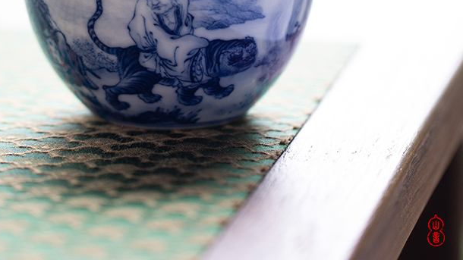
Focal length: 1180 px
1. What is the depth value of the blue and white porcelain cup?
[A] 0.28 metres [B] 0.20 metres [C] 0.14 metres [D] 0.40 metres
A
